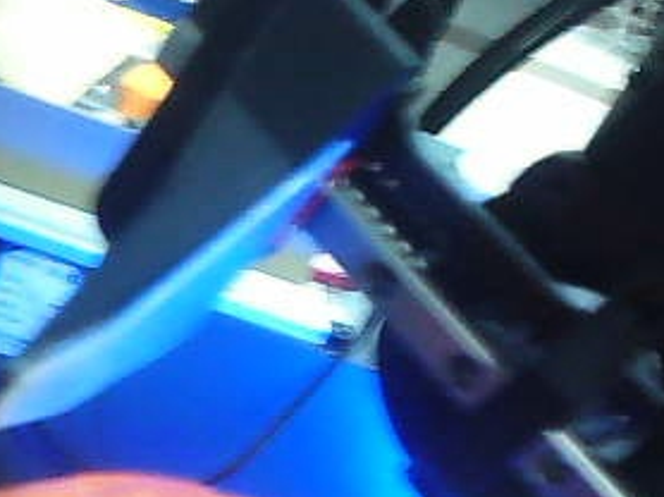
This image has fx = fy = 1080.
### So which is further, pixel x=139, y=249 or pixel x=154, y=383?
pixel x=154, y=383

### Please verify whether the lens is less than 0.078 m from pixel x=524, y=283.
no

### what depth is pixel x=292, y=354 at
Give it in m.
0.734

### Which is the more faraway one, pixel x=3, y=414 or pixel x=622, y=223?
pixel x=622, y=223

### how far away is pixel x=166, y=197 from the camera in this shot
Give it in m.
0.134

